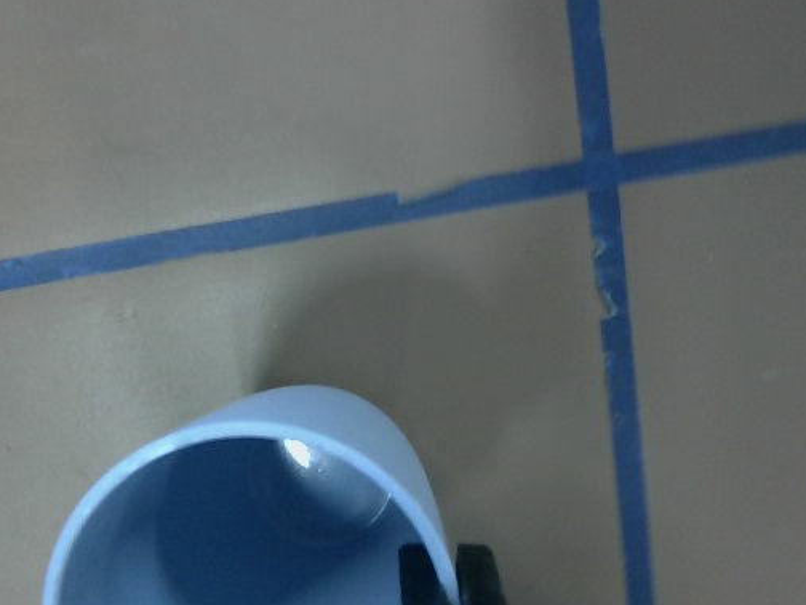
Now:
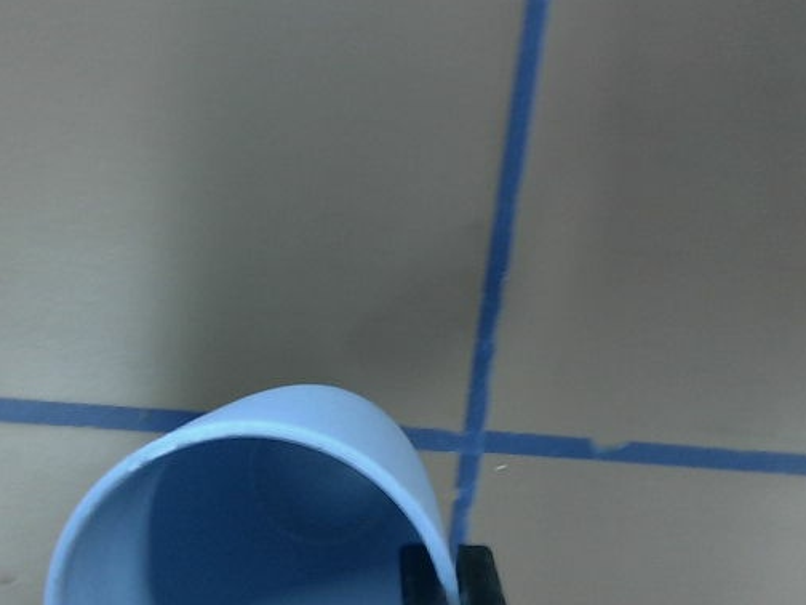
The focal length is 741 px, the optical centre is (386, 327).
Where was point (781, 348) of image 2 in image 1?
out of view
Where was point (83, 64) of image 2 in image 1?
out of view
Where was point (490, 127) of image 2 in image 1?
out of view
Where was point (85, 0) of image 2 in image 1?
out of view
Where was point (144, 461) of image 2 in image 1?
moved
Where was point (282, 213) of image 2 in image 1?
out of view
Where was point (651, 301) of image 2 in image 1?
out of view
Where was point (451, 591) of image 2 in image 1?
on the gripper
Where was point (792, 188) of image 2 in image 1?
out of view
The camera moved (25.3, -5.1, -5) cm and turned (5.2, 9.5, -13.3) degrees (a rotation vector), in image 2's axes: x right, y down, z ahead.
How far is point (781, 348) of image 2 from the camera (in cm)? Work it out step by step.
Match in image 1: out of view, so can't triangulate
Depth ≈ 33.6 cm
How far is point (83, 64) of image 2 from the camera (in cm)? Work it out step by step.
Match in image 1: out of view, so can't triangulate
Depth ≈ 28.8 cm
